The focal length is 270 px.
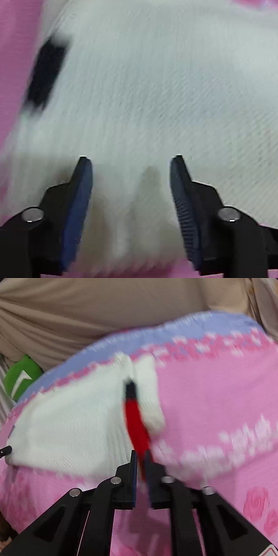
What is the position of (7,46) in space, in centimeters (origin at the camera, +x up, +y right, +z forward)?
(6.5, -9.7, 17.6)

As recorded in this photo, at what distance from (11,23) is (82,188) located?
162 millimetres

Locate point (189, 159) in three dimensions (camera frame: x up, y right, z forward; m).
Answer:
(-0.011, 0.027, 0.145)

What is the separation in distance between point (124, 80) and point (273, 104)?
0.108m

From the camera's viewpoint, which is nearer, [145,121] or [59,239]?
[59,239]

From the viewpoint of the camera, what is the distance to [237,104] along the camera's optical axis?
6.72 inches

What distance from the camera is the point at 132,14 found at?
18.6cm

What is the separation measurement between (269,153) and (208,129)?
4.4 centimetres

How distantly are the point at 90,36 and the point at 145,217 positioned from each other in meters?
0.115

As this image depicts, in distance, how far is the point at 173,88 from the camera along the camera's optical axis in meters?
0.164

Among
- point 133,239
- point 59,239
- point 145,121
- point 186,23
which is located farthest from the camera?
point 186,23

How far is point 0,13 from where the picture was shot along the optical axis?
18.8 centimetres

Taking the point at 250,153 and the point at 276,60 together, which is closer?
the point at 250,153

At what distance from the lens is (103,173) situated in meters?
0.132

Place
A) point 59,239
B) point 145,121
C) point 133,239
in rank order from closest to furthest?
point 59,239
point 133,239
point 145,121

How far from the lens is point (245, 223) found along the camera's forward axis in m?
0.076

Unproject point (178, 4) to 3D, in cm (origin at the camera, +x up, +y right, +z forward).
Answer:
(11.1, 3.4, 20.7)

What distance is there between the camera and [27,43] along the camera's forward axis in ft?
0.602

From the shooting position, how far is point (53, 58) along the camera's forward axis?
0.151 m

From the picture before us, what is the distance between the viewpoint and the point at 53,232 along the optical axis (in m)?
0.076

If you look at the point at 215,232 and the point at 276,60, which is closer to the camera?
the point at 215,232

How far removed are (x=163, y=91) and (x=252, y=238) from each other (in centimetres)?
10.9

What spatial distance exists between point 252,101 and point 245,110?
0.012 meters
